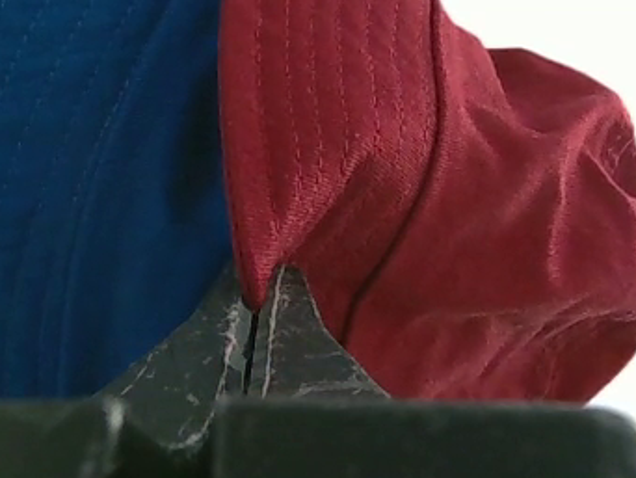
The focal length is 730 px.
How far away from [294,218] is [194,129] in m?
0.030

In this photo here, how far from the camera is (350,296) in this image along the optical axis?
0.153 metres

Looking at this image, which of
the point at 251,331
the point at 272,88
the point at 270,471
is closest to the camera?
the point at 270,471

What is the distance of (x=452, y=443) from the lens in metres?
0.034

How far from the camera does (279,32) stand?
138 millimetres

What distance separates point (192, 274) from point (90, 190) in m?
0.025

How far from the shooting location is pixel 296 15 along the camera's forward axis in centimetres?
14.1

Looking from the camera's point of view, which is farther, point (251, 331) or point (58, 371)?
point (58, 371)

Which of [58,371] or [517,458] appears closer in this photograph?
[517,458]

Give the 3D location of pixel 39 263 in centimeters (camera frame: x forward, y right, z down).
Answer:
(13.6, -5.2, 0.4)

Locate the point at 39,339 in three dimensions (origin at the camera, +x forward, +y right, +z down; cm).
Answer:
(13.6, -5.2, 1.9)

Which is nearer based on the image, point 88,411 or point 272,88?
point 88,411

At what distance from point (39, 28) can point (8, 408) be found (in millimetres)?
121

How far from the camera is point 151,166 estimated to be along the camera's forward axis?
140 mm

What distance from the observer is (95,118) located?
0.140 metres

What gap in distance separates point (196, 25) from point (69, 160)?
0.123ft

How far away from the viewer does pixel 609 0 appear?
0.979m

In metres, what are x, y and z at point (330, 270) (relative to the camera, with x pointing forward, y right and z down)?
(0.147, 0.002, 0.006)

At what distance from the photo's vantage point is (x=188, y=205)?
0.461 feet

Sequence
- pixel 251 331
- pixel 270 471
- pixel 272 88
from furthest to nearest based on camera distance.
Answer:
1. pixel 272 88
2. pixel 251 331
3. pixel 270 471

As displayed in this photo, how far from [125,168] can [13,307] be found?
33 millimetres

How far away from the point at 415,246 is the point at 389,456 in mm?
122

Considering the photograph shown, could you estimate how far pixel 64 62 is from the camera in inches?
5.47
